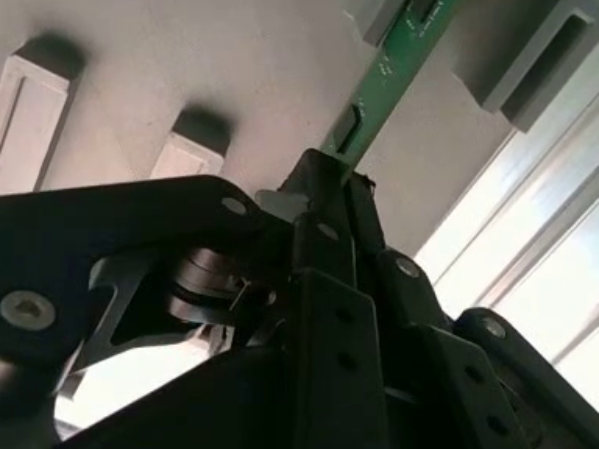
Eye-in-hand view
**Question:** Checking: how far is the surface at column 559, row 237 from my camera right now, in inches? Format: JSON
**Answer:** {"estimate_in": 8.4}

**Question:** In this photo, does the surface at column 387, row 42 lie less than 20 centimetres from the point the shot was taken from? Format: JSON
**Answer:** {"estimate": true}

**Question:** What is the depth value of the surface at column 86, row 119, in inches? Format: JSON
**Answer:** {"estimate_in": 7.3}

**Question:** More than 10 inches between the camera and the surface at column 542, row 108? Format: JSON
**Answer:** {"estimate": false}

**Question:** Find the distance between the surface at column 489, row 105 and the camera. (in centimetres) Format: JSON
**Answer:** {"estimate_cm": 16.0}

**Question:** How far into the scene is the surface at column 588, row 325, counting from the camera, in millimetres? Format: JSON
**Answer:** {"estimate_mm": 234}

